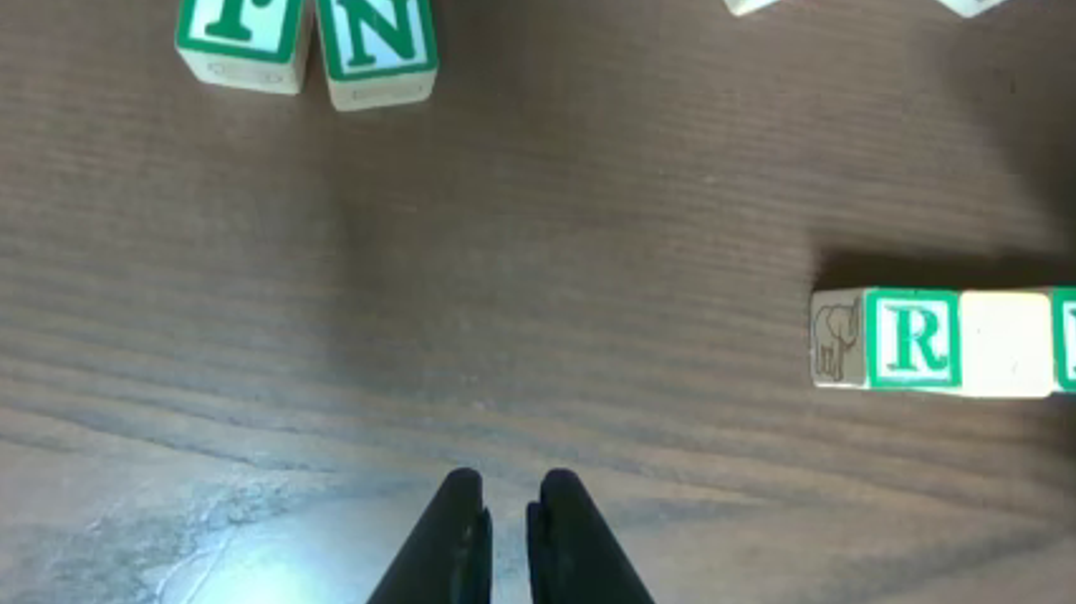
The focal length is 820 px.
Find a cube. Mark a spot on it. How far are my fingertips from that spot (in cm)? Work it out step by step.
Where the fingertips would meet: pixel (495, 516), depth ≈ 9.5 cm
Cube: pixel (382, 61), depth ≈ 21.6 cm
Forward = object depth − fingertip depth = 21.6 − 9.5 = 12.1 cm
Right of the fingertips ≈ -3.1 cm
Down from the fingertips ≈ -7.7 cm
Distance = √(forward² + right² + down²) = √(12.1² + (-3.1)² + (-7.7)²) = 14.7 cm
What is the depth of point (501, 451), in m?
0.239
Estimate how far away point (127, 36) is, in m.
0.236
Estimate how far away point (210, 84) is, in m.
0.238
